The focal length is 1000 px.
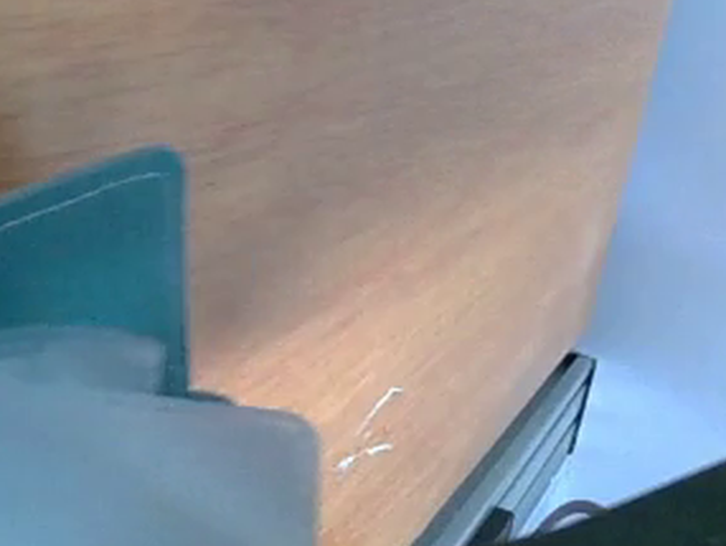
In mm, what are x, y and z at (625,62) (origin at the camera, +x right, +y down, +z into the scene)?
(127, -101, 504)

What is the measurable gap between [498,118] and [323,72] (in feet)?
0.435

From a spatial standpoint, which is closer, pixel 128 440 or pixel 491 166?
pixel 128 440

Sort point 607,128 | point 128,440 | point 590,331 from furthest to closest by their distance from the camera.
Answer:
point 590,331 → point 607,128 → point 128,440

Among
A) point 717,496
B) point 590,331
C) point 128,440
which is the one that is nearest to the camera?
point 128,440

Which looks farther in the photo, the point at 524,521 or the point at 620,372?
the point at 620,372

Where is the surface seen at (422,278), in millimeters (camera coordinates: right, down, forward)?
(17, 2, 295)

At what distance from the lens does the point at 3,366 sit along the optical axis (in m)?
0.090

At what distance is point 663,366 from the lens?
677 millimetres

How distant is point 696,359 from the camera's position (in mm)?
665

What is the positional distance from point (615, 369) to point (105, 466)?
0.632 meters

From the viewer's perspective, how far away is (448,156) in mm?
287

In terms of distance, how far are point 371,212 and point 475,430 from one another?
0.203m

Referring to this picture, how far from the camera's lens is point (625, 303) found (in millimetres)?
671

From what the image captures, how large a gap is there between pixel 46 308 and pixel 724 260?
1.924 ft

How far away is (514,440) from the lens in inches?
21.04

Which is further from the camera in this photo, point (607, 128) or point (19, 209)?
point (607, 128)

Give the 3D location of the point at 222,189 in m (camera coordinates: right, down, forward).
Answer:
(-0.025, -0.015, 0.176)

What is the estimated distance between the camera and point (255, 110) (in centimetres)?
17.9

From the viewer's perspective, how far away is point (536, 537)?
13.3cm

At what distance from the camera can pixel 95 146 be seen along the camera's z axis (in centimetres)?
14.0

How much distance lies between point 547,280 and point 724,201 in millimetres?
204

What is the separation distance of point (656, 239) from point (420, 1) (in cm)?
44.7
